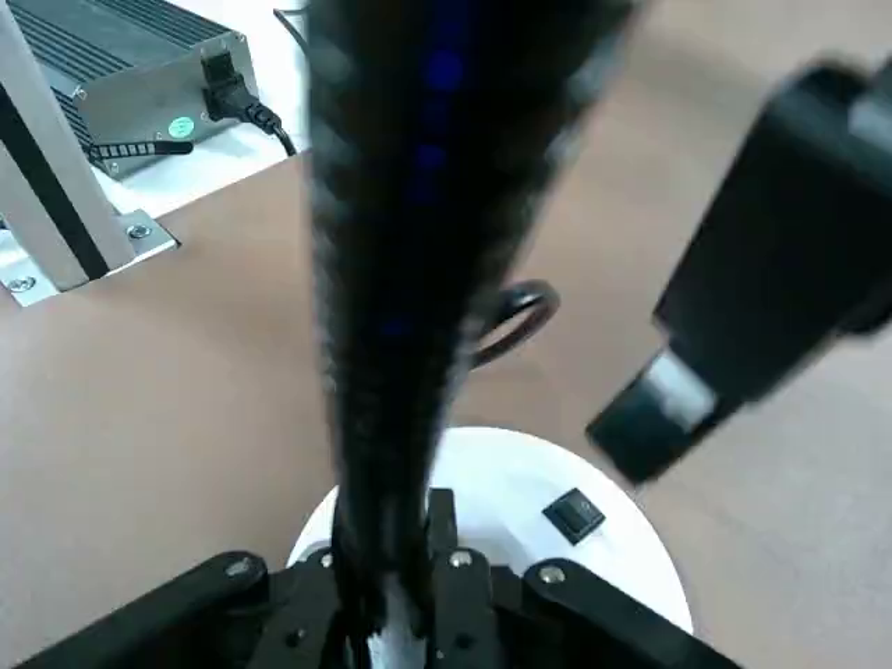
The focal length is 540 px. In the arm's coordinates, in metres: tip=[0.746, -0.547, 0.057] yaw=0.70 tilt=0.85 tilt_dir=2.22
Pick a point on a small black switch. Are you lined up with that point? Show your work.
Small black switch: at (572, 512)
Where the gripper would land, going straight down: (418, 576)
Error right in the image ~ 0.056 m
Error up in the image ~ 0.020 m
Image right, in the arm's axes = (cos(yaw), sin(yaw)) = (cos(0.70), sin(0.70)) = (0.765, 0.644)
Image up, in the arm's axes = (-sin(yaw), cos(yaw)) = (-0.644, 0.765)
Move = error right * image right + error up * image up = 0.056 * (0.765, 0.644) + 0.020 * (-0.644, 0.765) = (0.030, 0.051) m
Goal = tip + move = (0.746, -0.547) + (0.030, 0.051) = (0.776, -0.496) m
Distance to move = sqrt(0.030**2 + 0.051**2) = 0.059 m
Lined up (within 0.02 m)? 0.059 >= 0.02, so no
